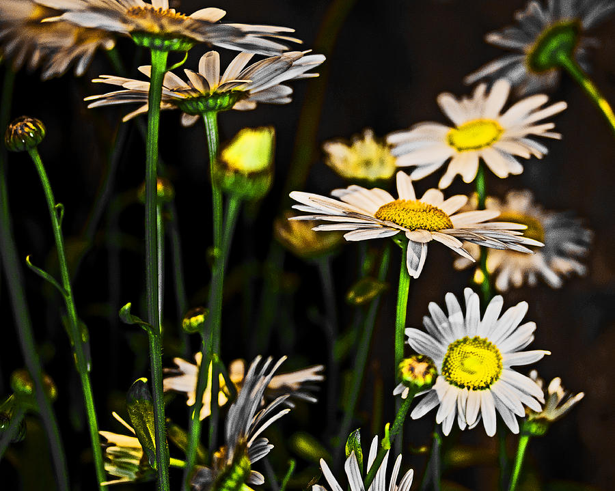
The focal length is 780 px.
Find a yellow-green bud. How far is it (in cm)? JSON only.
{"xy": [247, 164], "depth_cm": 17.6}
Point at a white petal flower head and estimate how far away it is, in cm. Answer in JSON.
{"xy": [409, 220], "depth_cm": 17.6}
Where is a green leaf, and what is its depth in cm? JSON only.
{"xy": [142, 416], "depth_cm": 16.2}
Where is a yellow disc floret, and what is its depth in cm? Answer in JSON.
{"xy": [414, 215], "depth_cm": 17.8}
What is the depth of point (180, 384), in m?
0.209
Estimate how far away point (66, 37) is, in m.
0.215
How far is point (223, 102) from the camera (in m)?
0.177
